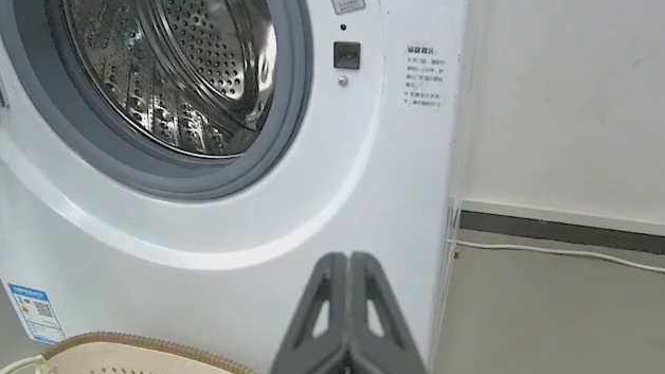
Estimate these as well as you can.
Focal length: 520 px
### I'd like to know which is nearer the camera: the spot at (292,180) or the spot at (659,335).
spot at (292,180)

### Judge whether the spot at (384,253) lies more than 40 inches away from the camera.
no

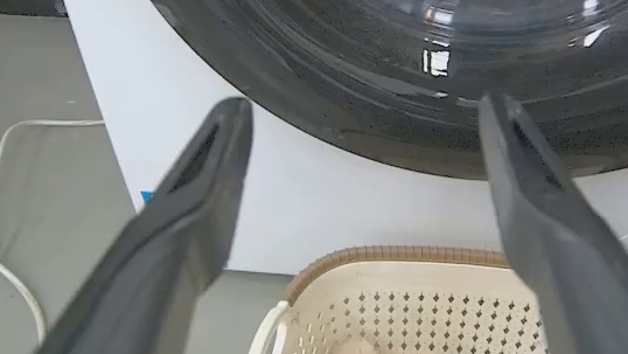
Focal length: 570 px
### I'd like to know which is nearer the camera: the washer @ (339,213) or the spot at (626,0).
spot at (626,0)

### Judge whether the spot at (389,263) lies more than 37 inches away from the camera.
no

